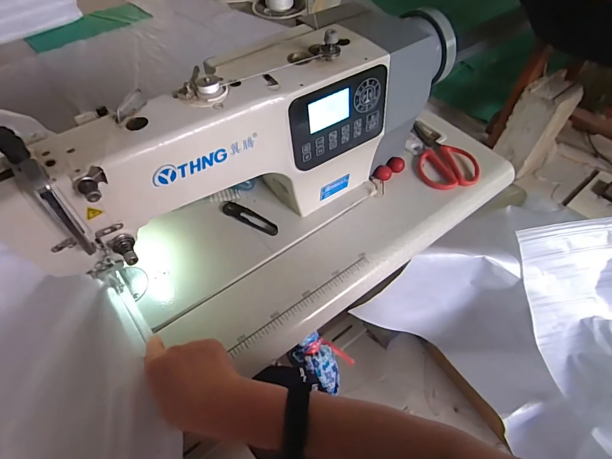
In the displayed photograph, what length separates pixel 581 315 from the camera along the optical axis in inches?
27.18

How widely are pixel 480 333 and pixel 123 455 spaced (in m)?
0.640

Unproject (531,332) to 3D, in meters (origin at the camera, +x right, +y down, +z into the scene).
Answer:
(0.390, 0.178, 0.659)

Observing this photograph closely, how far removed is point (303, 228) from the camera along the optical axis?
579 millimetres

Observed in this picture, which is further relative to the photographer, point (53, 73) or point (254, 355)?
point (53, 73)

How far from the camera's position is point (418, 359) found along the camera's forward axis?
45.88 inches

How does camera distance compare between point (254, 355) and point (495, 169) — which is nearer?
point (254, 355)

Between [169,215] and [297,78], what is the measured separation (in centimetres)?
29.6

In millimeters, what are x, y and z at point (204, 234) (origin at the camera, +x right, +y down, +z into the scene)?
(-154, 7, 575)

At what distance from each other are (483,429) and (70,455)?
1081mm

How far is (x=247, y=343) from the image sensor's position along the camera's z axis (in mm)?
477

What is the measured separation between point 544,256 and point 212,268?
0.561 m

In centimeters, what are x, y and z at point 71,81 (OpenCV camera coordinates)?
(-128.7, -81.4, 204.5)

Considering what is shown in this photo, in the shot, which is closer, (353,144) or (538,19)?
(353,144)

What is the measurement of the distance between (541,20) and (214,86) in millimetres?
1358

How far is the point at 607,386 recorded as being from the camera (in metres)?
0.598

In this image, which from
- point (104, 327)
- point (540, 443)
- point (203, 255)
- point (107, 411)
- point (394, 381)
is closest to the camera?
point (107, 411)

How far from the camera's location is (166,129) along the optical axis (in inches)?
14.81

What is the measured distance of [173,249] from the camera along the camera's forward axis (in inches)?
21.90

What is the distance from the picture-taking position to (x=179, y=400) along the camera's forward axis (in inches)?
14.34

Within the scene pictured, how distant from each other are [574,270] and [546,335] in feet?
0.405

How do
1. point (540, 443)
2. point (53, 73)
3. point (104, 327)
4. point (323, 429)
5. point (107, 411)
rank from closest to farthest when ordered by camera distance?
point (323, 429) → point (107, 411) → point (104, 327) → point (540, 443) → point (53, 73)

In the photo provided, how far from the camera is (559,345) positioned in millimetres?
652
